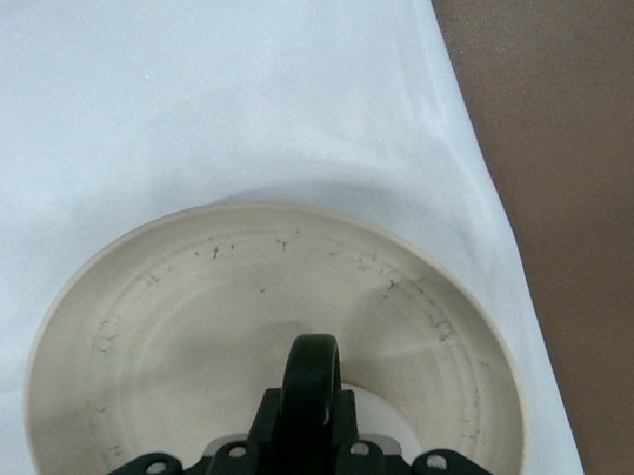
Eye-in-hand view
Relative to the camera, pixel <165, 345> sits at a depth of 22.4 cm.
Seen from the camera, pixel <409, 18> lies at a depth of 18.4 cm.
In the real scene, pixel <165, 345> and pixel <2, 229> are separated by 9.4 cm, point to point.
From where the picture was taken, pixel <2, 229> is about 22.3 cm away.
